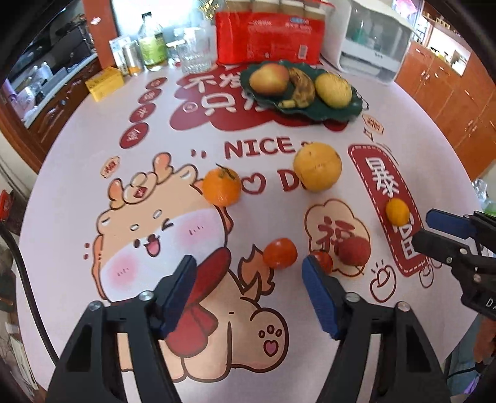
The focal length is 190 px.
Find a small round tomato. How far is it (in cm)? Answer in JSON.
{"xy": [279, 254], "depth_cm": 15.9}
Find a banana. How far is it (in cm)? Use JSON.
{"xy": [303, 94], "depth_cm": 25.3}
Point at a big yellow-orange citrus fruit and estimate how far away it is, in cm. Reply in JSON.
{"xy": [317, 165], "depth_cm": 17.2}
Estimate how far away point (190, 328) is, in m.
0.146
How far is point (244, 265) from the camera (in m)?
0.174
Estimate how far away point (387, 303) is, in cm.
15.2
